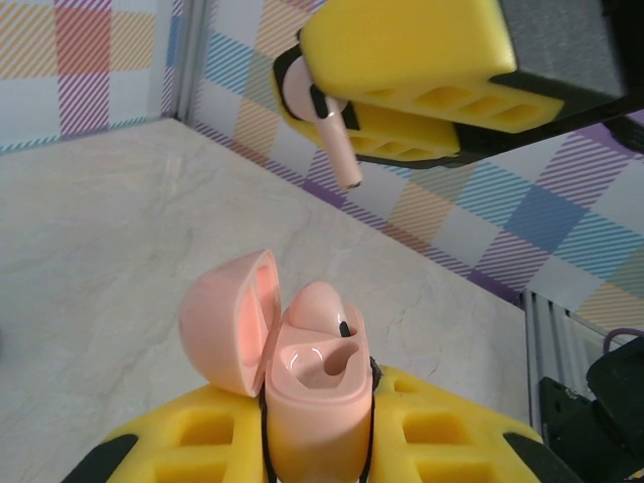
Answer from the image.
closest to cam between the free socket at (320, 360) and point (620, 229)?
The free socket at (320, 360)
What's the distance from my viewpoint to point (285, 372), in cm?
7.2 cm
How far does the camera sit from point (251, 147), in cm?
79.5 cm
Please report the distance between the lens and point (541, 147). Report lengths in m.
0.587 m
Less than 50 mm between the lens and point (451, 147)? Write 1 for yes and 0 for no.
0
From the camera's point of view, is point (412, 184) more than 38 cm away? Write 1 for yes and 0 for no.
1
